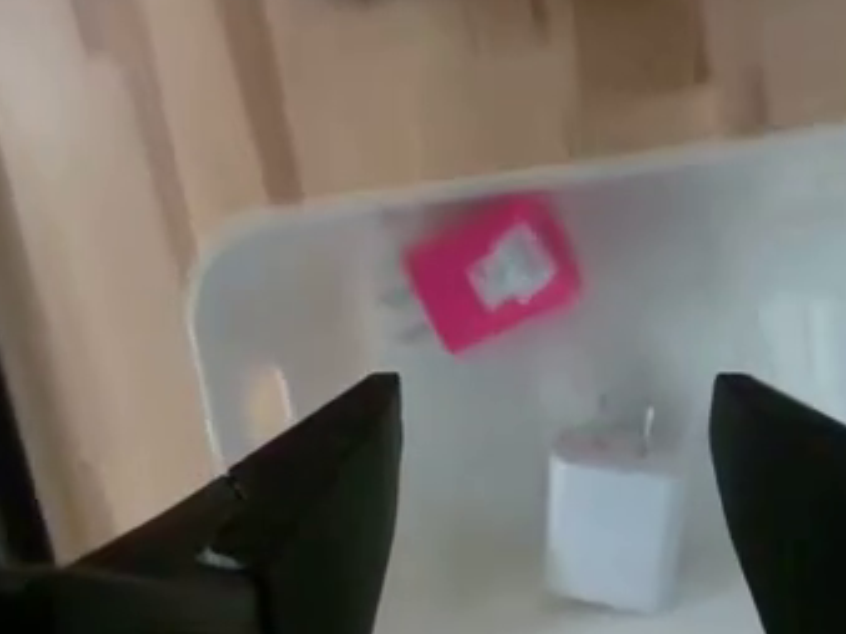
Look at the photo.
I'd like to know the width of the small white cube.
(1) 20 millimetres
(2) 74 millimetres
(3) 39 millimetres
3
real length of the small white cube?
(1) 264 millimetres
(2) 58 millimetres
(3) 27 millimetres
(4) 124 millimetres
2
